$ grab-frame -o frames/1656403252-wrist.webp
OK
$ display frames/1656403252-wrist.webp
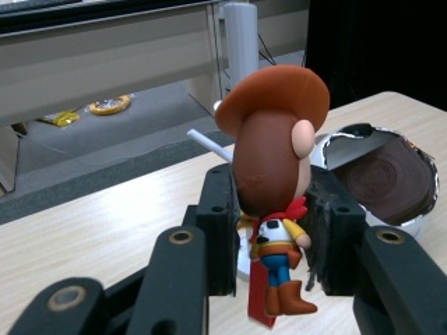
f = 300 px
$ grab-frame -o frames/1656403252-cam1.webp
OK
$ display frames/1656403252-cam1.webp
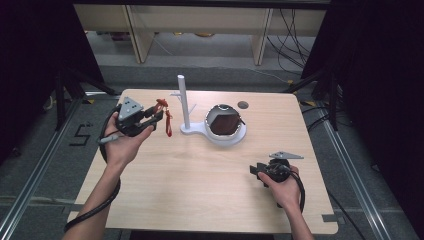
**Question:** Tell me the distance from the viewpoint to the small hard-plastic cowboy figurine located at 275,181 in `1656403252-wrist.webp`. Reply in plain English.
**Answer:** The z-distance from the camera to the small hard-plastic cowboy figurine located at 275,181 in `1656403252-wrist.webp` is 3.7 inches.

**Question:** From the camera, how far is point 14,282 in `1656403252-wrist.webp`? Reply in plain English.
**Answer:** Point 14,282 in `1656403252-wrist.webp` sits 13.7 inches from the camera.

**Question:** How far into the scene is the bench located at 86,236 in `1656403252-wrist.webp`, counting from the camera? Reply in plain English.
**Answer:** The distance between the camera and the bench located at 86,236 in `1656403252-wrist.webp` comes out to 15.4 inches.

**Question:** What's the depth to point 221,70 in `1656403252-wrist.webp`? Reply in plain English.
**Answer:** The distance between the camera and point 221,70 in `1656403252-wrist.webp` comes out to 62.4 inches.

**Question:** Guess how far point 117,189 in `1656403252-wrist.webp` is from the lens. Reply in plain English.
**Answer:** Along the camera's viewing axis, point 117,189 in `1656403252-wrist.webp` is 18.2 inches out.

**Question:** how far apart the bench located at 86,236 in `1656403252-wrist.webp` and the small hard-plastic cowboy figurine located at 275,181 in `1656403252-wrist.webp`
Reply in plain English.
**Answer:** The distance of the bench located at 86,236 in `1656403252-wrist.webp` from the small hard-plastic cowboy figurine located at 275,181 in `1656403252-wrist.webp` is about 14.3 inches.

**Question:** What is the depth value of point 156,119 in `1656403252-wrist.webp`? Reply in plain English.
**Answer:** Point 156,119 in `1656403252-wrist.webp` is at a depth of 73.4 inches.

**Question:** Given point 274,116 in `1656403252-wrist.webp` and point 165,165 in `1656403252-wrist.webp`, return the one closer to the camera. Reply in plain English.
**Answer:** Of point 274,116 in `1656403252-wrist.webp` and point 165,165 in `1656403252-wrist.webp`, the one in front from the camera's view is point 274,116 in `1656403252-wrist.webp`.

